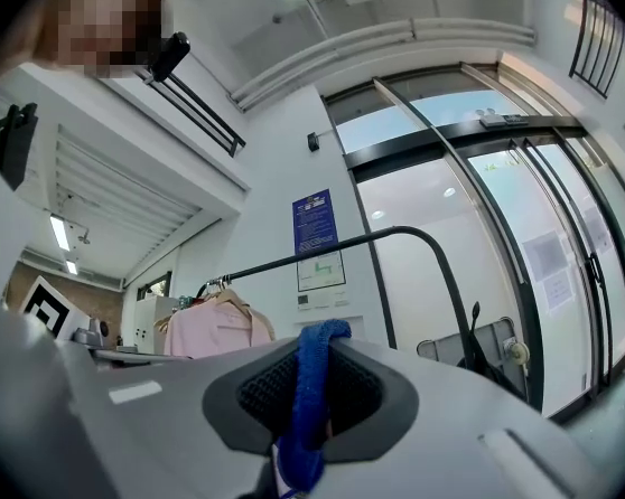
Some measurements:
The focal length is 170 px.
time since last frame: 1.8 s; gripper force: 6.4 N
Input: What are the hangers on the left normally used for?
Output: They are used to hang up clothes.
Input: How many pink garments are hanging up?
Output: One
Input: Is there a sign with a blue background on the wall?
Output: Yes, there is.
Input: How far is the spot at pixel (315,220) from me, looking through this camera? A rough figure will do.
Output: 110cm
Input: Find the distance between the spot at pixel (310,123) and the camera. A rough figure will do.
Output: 155cm
Input: please estimate depth for the blue cloth near (317,357)
A rough figure will do.
Output: 8cm
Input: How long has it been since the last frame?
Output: 1.8 s
Input: Estimate the distance that separates the spot at pixel (310,123) and the spot at pixel (383,273). A rough figure will do.
Output: 164cm
